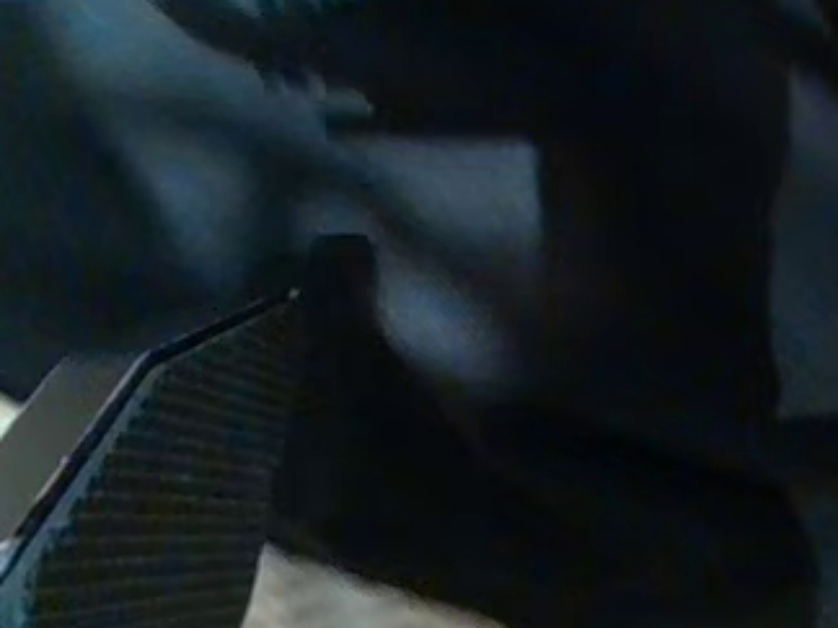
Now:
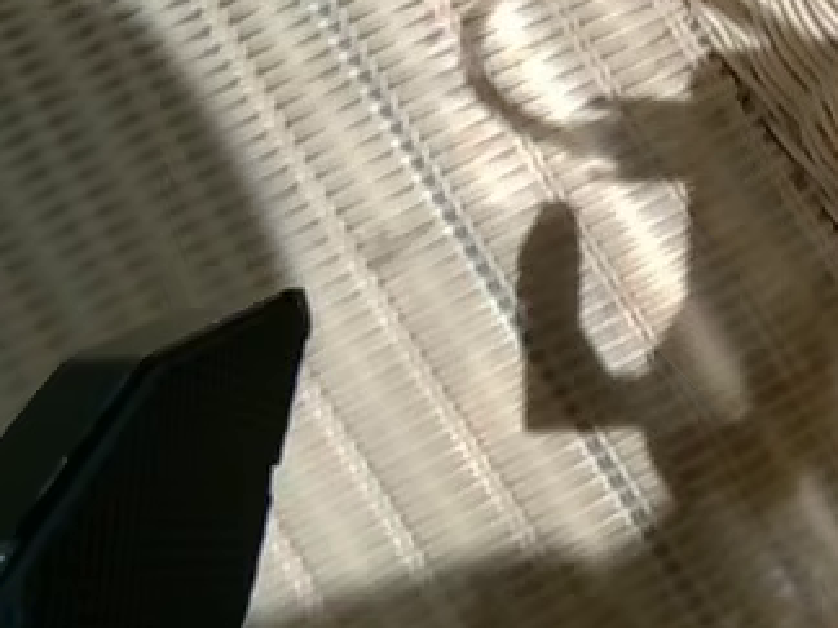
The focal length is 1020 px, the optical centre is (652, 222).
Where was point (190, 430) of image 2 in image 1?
on the gripper
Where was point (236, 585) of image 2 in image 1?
on the gripper
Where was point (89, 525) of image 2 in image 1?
on the gripper
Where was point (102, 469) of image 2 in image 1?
on the gripper
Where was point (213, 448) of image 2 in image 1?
on the gripper
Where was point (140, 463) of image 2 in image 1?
on the gripper
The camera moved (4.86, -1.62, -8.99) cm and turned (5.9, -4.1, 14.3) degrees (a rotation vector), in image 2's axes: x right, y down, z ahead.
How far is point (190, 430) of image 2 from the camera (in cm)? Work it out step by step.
Match in image 1: it moves with the camera, so can't triangulate
Estimated depth ≈ 7.9 cm
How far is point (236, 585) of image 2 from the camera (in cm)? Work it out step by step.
Match in image 1: it moves with the camera, so can't triangulate
Estimated depth ≈ 8.7 cm
